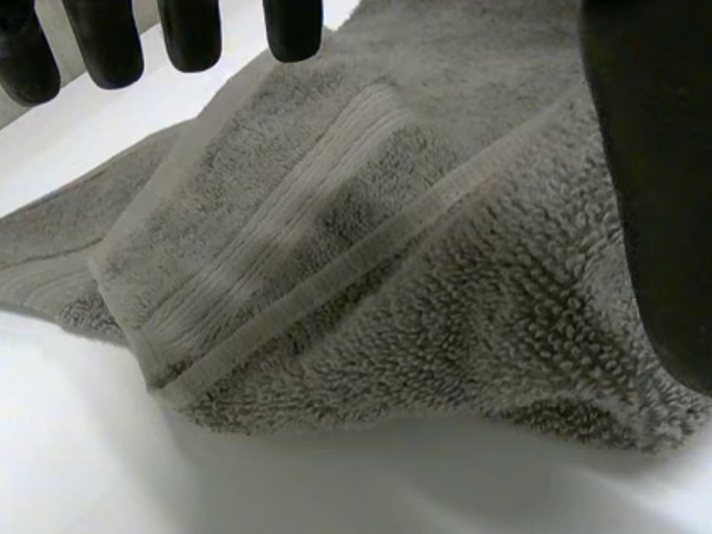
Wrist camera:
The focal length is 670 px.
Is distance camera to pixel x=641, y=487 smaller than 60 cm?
yes
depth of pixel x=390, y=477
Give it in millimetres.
280 mm or so.
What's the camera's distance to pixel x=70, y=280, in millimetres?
Approximately 404 mm.
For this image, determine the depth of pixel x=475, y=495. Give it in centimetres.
The depth is 26.5 cm.
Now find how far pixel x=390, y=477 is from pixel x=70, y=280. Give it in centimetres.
Roughly 24.3 cm.
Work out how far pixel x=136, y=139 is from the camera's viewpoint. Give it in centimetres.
Roughly 53.1 cm.
